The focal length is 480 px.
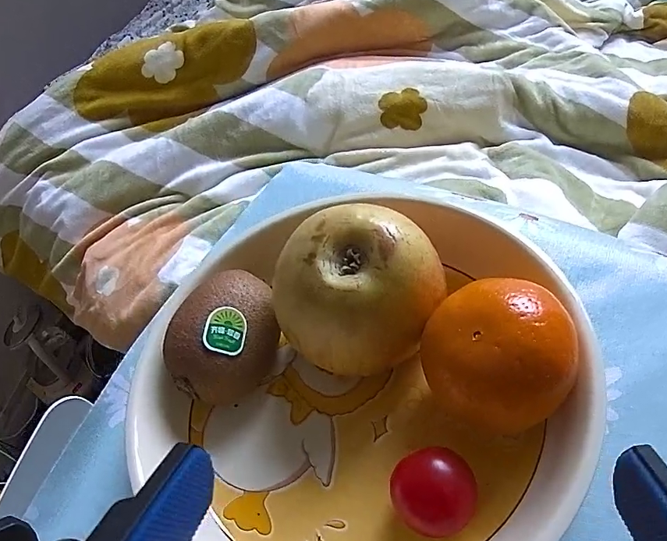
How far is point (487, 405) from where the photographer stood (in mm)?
151

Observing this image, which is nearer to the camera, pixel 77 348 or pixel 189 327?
pixel 189 327

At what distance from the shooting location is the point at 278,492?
0.604 ft

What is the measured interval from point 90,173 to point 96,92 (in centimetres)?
15.8

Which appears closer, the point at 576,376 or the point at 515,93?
the point at 576,376

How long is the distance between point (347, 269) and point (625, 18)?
89.9cm

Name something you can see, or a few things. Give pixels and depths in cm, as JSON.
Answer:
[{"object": "cream duck-print bowl", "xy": [572, 508], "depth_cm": 12.6}, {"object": "small red tomato", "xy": [434, 490], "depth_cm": 14.6}]

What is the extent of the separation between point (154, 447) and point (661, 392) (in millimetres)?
226

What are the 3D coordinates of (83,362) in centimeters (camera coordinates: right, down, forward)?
(-61.1, 20.4, 103.4)

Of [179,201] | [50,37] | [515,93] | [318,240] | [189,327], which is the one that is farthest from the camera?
[50,37]

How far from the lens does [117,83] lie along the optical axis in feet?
2.393

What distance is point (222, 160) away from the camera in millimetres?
674

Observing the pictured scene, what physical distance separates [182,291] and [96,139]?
63.9cm

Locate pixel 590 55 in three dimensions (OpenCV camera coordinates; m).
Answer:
(0.367, -0.333, 0.590)

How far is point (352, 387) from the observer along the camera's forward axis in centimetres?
20.6

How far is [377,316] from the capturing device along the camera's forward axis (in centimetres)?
17.3

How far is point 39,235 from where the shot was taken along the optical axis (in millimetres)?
711

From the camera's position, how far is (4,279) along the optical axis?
998 millimetres
